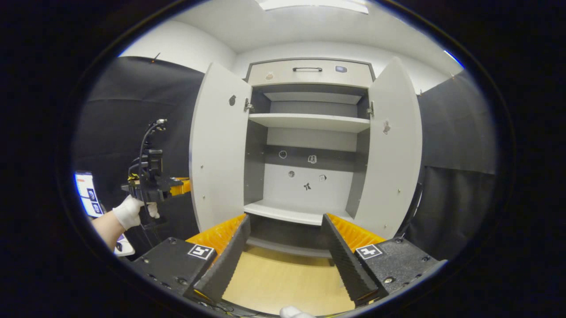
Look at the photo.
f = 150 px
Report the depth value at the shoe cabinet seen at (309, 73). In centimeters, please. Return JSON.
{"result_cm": 44.9}
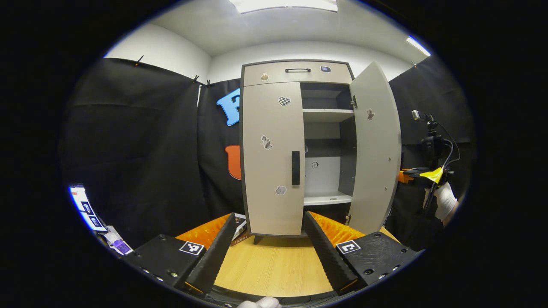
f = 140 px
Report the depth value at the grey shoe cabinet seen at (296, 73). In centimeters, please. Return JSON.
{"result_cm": 50.1}
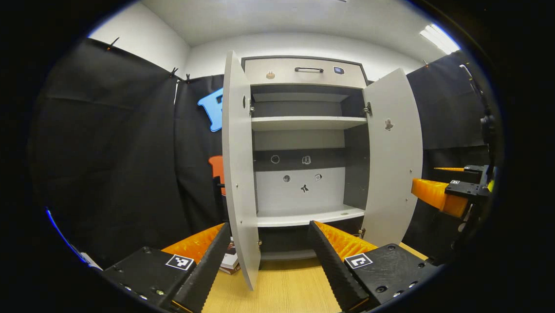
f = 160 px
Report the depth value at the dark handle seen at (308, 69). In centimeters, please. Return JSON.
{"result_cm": 51.6}
